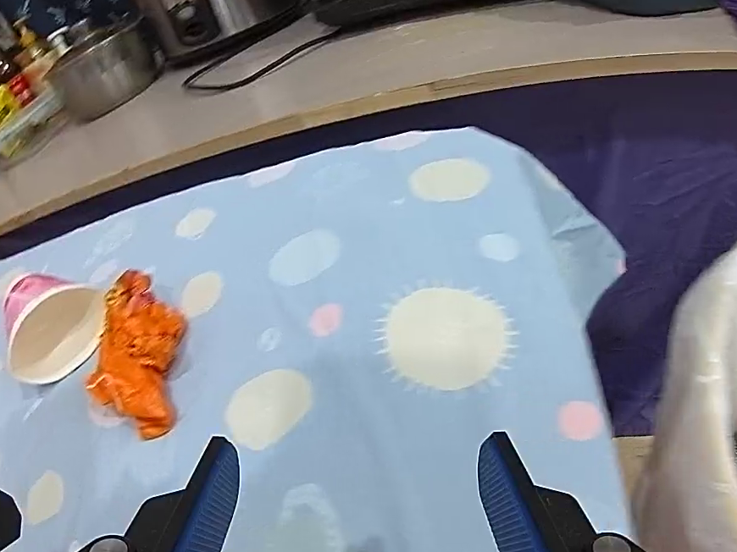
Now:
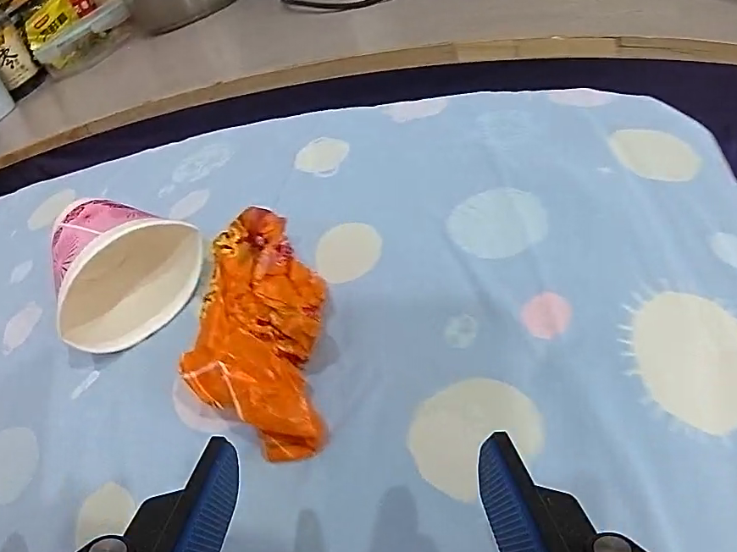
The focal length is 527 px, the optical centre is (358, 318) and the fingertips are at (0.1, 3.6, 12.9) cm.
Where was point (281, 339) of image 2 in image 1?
[143, 356]
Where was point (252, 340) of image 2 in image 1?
[125, 358]
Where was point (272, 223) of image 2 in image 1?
[140, 279]
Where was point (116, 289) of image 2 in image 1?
[53, 338]
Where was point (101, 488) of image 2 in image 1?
[42, 476]
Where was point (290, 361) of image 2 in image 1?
[150, 370]
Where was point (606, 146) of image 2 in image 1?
[407, 180]
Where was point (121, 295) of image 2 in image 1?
[57, 342]
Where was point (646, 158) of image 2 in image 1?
[438, 185]
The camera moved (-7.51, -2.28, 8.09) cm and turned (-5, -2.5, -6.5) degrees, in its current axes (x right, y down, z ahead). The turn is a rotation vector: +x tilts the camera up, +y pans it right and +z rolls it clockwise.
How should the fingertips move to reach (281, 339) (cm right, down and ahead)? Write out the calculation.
Same point in image 1: (143, 356)
Lens distortion: too large to triangulate
Depth by eye ≈ 19.0 cm
Right of the camera = (x - centre x) × depth / focal length = (281 - 358) × 19.0 / 527 = -2.8 cm
Down from the camera = (y - centre y) × depth / focal length = (339 - 318) × 19.0 / 527 = 0.8 cm
Offset = (right, down, depth) - fingertips = (-2.8, 0.8, 19.0) - (0.1, 3.6, 12.9) = (-2.9, -2.8, 6.1) cm
Would closing now pinch that exact spot? no
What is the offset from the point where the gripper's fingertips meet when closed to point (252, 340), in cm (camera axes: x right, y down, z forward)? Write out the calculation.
Same point in image 1: (125, 358)
Lens distortion: too large to triangulate
Depth by eye ≈ 18.4 cm
Right of the camera = (x - centre x) × depth / focal length = (252 - 358) × 18.4 / 527 = -3.7 cm
Down from the camera = (y - centre y) × depth / focal length = (340 - 318) × 18.4 / 527 = 0.8 cm
Offset = (right, down, depth) - fingertips = (-3.7, 0.8, 18.4) - (0.1, 3.6, 12.9) = (-3.8, -2.8, 5.5) cm
Would closing now pinch that exact spot? no
